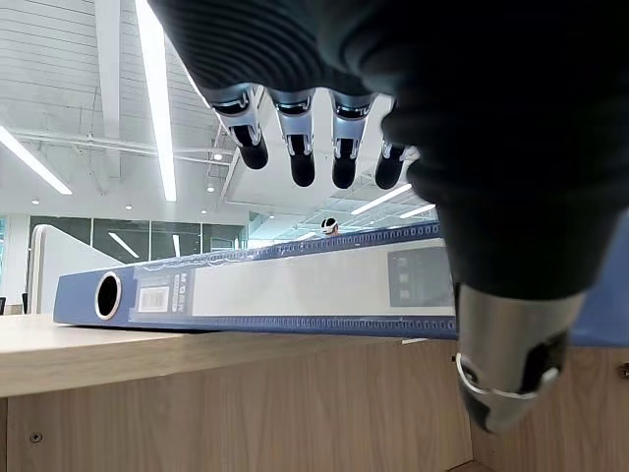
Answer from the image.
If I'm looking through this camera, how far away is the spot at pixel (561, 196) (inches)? 2.1 inches.
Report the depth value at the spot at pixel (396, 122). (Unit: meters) 0.062 meters.
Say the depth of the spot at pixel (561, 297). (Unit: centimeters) 6.1 centimeters.
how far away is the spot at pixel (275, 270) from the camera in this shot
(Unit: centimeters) 13.4 centimeters.
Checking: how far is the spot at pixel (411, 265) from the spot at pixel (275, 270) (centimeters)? 5.9 centimeters.
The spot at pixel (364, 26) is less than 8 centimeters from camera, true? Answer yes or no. Yes.
